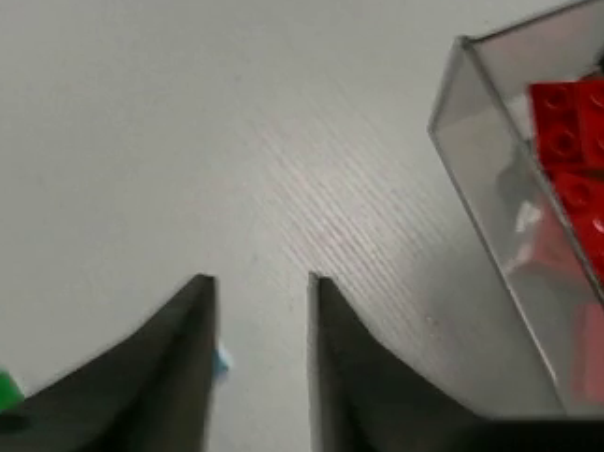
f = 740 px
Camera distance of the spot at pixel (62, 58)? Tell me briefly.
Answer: In camera coordinates, the spot at pixel (62, 58) has a depth of 45.6 centimeters.
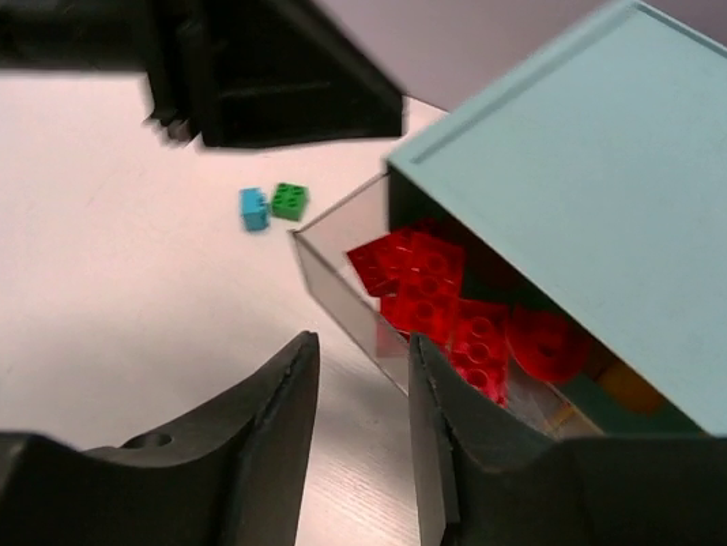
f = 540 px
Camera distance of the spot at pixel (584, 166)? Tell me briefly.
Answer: In camera coordinates, the spot at pixel (584, 166) has a depth of 30.0 centimeters.
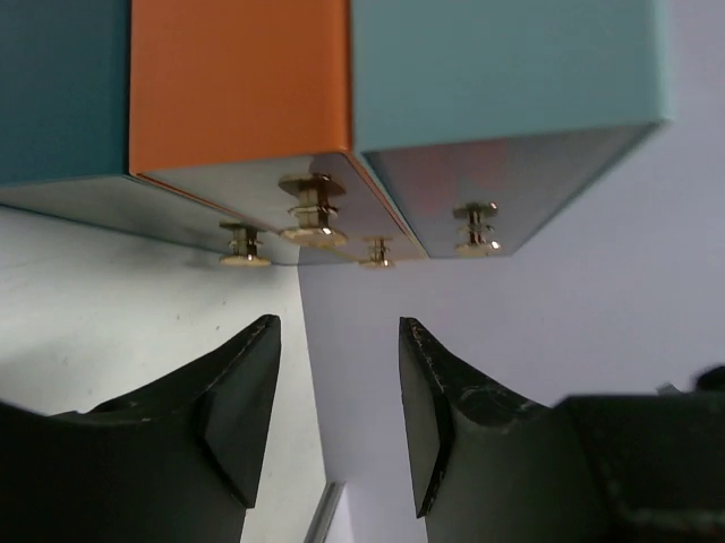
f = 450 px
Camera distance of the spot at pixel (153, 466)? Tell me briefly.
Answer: In camera coordinates, the spot at pixel (153, 466) has a depth of 6.0 centimeters.
